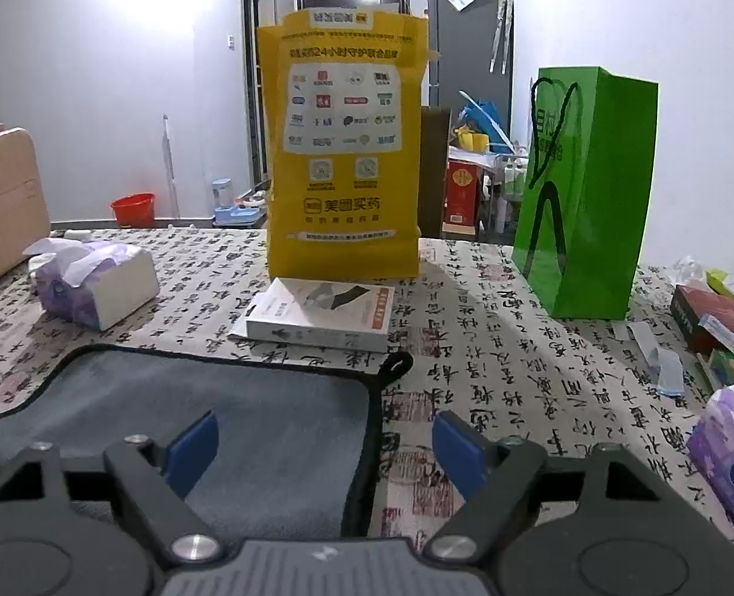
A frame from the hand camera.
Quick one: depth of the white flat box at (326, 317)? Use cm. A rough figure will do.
41cm
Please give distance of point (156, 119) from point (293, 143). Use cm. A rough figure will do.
273cm
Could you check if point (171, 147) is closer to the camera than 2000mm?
Nope
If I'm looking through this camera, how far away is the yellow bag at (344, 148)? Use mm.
429mm
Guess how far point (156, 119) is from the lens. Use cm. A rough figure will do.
257cm
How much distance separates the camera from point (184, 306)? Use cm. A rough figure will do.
47cm
